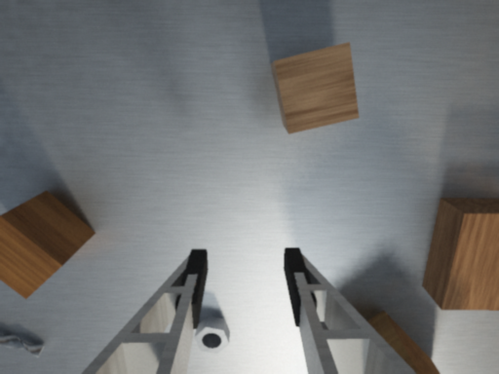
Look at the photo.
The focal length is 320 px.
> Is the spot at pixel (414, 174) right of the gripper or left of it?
Right for the spot at pixel (414, 174).
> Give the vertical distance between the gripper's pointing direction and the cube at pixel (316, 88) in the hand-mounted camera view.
Go 0.065 m up.
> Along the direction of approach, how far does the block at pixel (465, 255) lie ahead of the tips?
Around 0.030 m to go.
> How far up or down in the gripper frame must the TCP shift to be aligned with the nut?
Looks like 0.093 m down.
